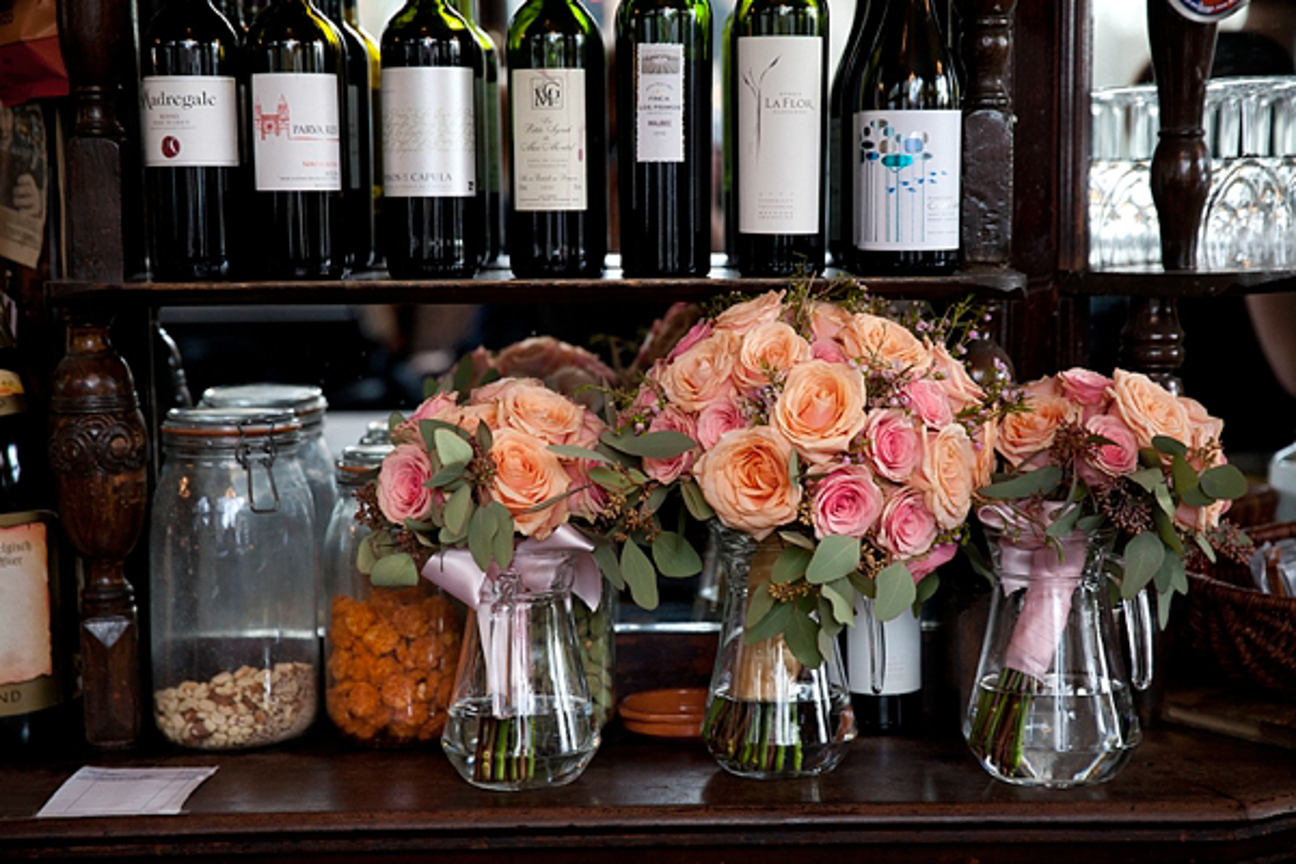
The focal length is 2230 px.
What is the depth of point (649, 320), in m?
2.011
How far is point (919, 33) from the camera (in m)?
1.805
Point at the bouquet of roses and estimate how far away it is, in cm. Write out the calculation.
Location: (1083, 495)
Edges: (975, 746), (1161, 387)
Span in pixels = sqrt((1161 - 975)**2 + (746 - 387)**2) = 404 px
Actual span ~ 29.6 cm
Distance from the camera = focal length * actual span / span in pixels = 2230 * 29.6 / 404 = 163.4 cm
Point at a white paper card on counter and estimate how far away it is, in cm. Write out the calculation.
Location: (124, 793)
Edges: (37, 813), (214, 772)
Span in pixels = sqrt((214 - 37)**2 + (813 - 772)**2) = 182 px
Actual span ~ 13.7 cm
Distance from the camera = focal length * actual span / span in pixels = 2230 * 13.7 / 182 = 167.9 cm
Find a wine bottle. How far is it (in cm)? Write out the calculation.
Location: (884, 672)
Edges: (871, 601), (891, 733)
Span in pixels = sqrt((891 - 871)**2 + (733 - 601)**2) = 134 px
Actual span ~ 10.8 cm
Distance from the camera = focal length * actual span / span in pixels = 2230 * 10.8 / 134 = 179.7 cm
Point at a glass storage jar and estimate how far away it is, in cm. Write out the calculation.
Location: (232, 582)
Edges: (227, 409), (236, 746)
Span in pixels = sqrt((236 - 227)**2 + (746 - 409)**2) = 337 px
Actual span ~ 27.4 cm
Distance from the camera = focal length * actual span / span in pixels = 2230 * 27.4 / 337 = 181.3 cm
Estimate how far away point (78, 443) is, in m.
1.771
